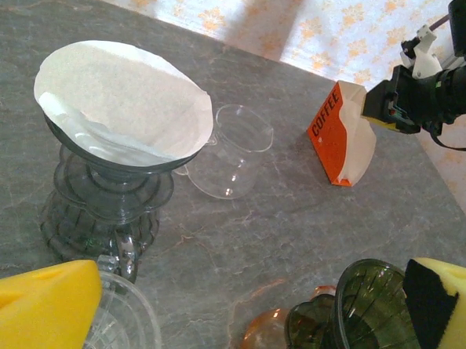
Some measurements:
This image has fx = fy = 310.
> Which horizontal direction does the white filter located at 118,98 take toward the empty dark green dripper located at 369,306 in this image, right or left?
Right.
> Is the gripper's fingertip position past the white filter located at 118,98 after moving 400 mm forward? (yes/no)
Yes.
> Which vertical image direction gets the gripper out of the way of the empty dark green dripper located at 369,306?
Up.
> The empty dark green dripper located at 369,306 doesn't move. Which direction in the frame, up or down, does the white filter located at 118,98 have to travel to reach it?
Down.
